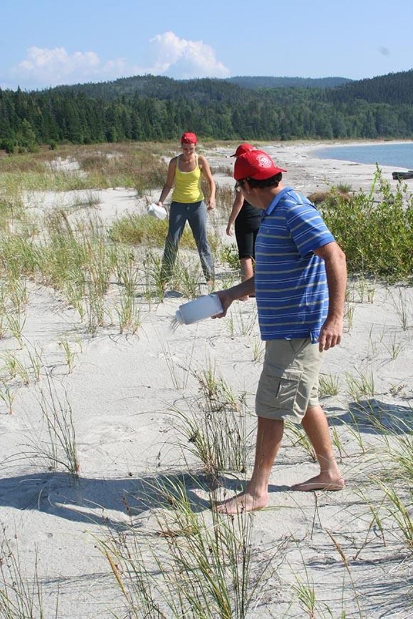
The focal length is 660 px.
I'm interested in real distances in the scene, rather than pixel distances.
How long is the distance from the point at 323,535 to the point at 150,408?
1693 mm

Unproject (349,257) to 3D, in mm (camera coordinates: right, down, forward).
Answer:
(1661, -606, 7664)

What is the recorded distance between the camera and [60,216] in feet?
36.7

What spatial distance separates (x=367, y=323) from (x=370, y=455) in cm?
264

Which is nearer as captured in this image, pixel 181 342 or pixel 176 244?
pixel 181 342

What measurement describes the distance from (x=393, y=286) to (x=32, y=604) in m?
5.64

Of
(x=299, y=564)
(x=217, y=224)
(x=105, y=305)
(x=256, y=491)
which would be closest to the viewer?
(x=299, y=564)

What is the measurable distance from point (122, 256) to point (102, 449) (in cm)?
454

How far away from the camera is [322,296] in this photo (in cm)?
283

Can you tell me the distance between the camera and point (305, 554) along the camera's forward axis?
2.54 metres

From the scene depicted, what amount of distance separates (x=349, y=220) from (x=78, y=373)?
4400 mm

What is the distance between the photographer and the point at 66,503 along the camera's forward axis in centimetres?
307

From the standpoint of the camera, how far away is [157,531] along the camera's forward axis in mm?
2674

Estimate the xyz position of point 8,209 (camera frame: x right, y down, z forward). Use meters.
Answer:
(-3.71, -1.87, 12.38)

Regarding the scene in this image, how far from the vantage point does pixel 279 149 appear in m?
77.9

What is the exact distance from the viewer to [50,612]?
2324 millimetres

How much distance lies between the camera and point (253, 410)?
402cm

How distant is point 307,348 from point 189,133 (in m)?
4.88

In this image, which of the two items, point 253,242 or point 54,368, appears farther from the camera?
point 253,242

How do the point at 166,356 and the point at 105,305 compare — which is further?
the point at 105,305

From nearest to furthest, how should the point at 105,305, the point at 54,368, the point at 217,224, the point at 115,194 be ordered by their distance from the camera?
1. the point at 54,368
2. the point at 105,305
3. the point at 217,224
4. the point at 115,194

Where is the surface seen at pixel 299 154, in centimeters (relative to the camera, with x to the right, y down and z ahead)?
(852, -1414, 6034)

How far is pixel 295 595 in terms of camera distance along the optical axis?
2.29 meters
